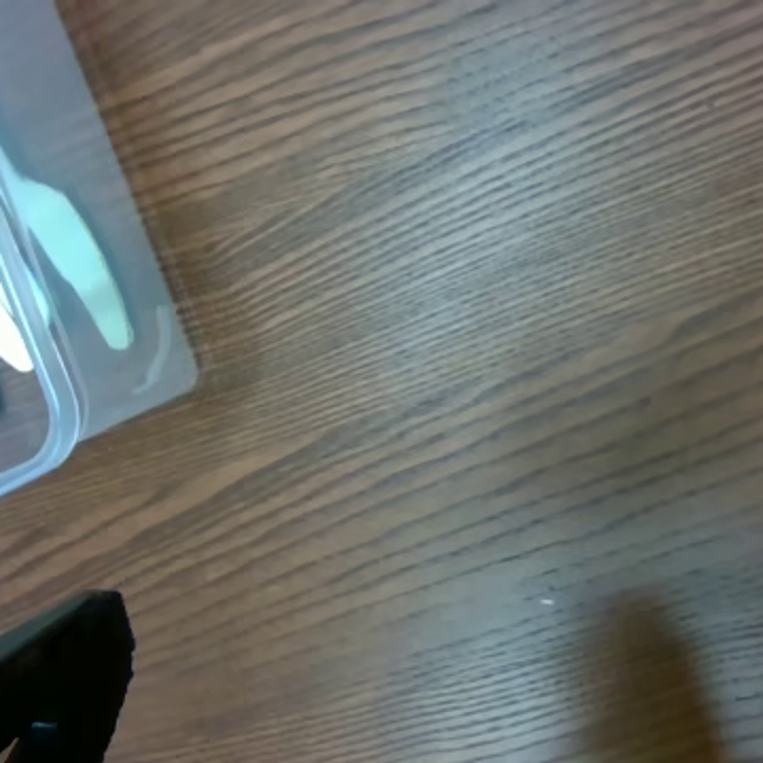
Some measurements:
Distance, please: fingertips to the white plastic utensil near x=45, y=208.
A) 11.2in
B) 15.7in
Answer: A) 11.2in
